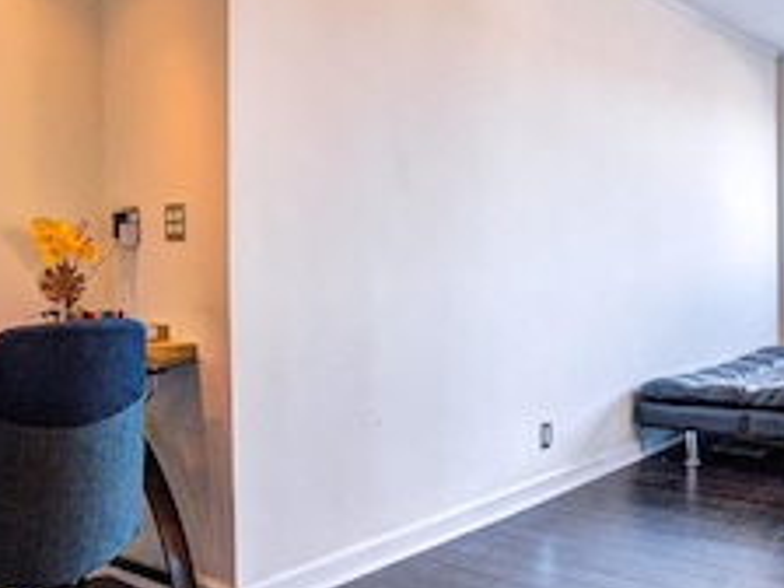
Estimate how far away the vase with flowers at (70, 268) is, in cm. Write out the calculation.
Edge pixels: (53, 215), (71, 319)
True span ≈ 35.5 cm
Apparent span = √((71 − 53)² + (319 − 215)²) = 106 px
Focal length ≈ 900 px
Depth = focal length × true span / apparent span = 900 × 35.5 / 106 = 301.4 cm
